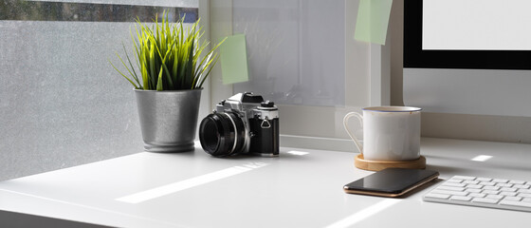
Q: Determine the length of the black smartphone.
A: 0.13 m.
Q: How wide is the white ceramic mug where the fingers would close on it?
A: 0.08 m.
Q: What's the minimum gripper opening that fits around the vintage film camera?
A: 0.12 m.
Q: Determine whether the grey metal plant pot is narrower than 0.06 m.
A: No.
